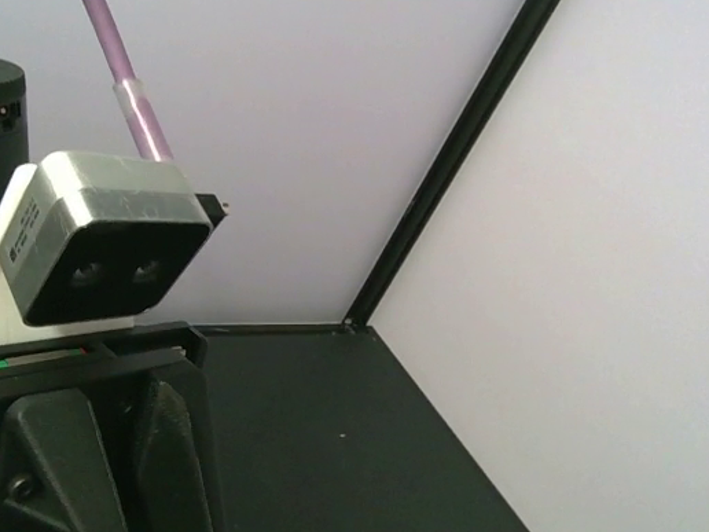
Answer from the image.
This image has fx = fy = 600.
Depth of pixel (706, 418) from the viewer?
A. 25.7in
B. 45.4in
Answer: A
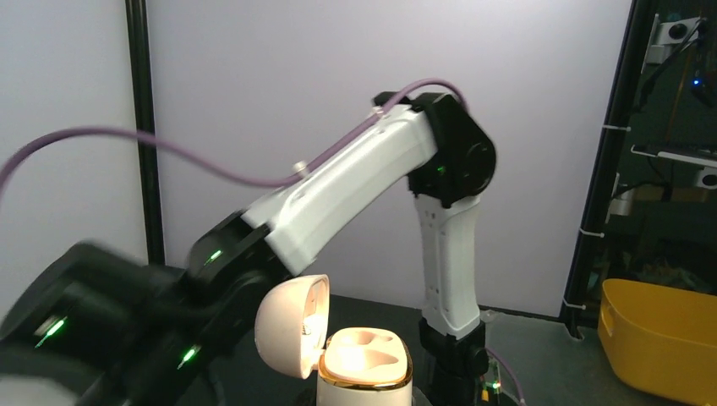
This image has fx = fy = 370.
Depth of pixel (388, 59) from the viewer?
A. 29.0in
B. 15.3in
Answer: A
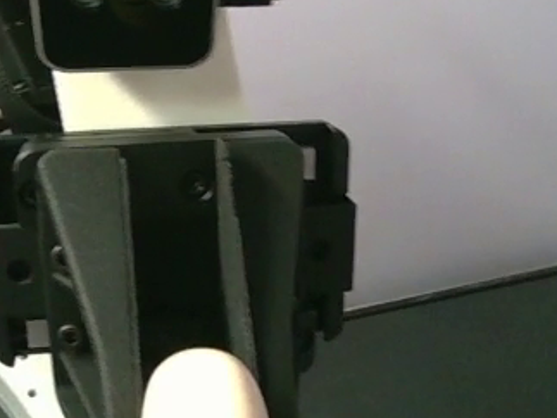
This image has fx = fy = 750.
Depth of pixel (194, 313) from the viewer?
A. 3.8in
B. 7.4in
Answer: B
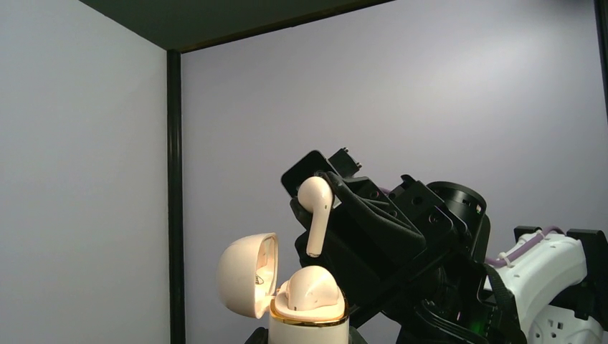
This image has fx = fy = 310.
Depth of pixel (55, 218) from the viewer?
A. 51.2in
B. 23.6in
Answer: B
